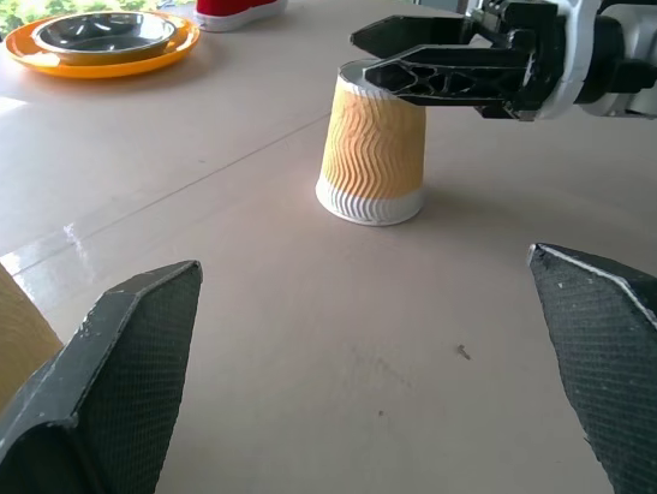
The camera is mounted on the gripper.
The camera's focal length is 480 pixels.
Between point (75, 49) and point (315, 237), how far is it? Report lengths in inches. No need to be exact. about 15 inches
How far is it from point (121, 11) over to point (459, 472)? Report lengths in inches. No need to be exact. about 24 inches
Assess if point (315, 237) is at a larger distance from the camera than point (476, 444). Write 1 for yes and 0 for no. 1
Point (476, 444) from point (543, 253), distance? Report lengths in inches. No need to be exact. about 5 inches
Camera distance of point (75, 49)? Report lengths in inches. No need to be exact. about 20 inches
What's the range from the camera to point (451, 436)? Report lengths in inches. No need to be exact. about 8 inches
